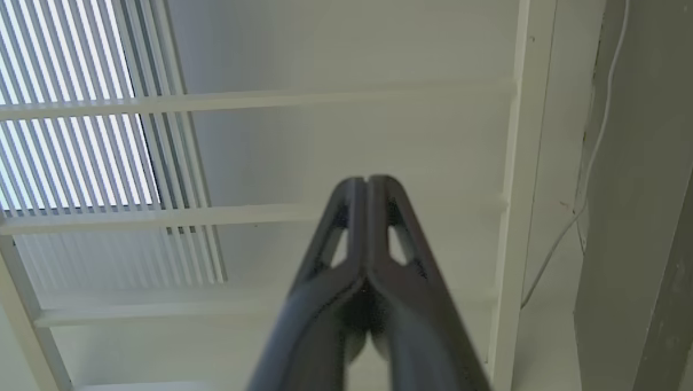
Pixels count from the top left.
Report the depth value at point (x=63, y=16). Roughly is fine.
772 millimetres.

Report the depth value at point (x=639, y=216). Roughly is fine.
772 millimetres.

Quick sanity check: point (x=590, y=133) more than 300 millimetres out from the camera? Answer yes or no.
Yes.

